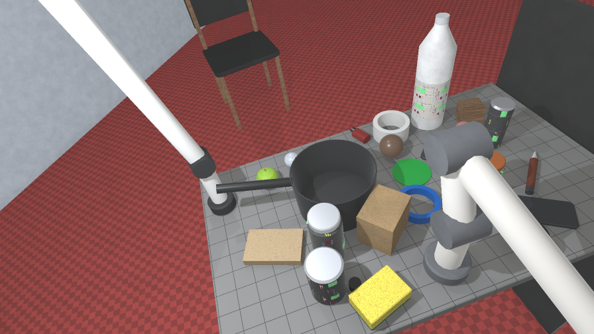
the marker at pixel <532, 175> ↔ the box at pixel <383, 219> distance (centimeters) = 40.2
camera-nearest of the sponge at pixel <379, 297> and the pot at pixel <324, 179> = sponge
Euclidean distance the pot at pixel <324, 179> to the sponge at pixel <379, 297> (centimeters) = 35.0
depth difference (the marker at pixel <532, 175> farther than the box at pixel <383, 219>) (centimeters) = 11.1
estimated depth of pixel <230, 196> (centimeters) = 86.1
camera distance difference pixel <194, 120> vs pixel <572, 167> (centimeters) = 174.7
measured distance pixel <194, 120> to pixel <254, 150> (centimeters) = 65.7
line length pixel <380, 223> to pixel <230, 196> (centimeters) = 39.5
